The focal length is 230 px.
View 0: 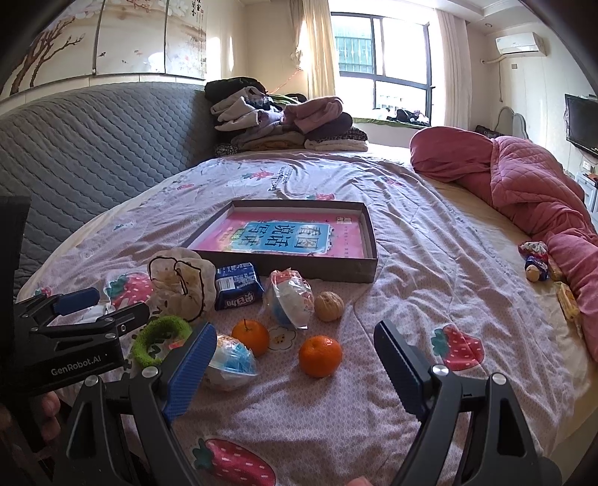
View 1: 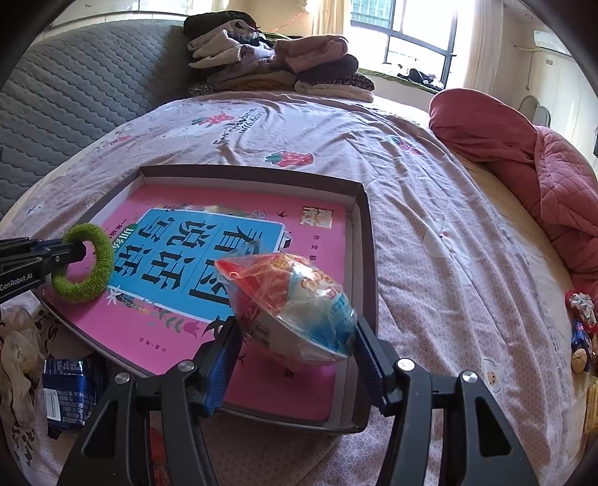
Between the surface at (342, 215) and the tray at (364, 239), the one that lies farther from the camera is the surface at (342, 215).
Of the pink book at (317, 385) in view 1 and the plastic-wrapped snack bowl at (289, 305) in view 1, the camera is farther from the pink book.
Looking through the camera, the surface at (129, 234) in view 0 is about 18 in away.
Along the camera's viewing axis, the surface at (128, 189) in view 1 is 10 in out.
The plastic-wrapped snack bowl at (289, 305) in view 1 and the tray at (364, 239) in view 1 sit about 5 in from each other.
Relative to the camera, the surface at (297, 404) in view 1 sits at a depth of 4 in.
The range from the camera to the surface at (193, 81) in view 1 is 35 in.
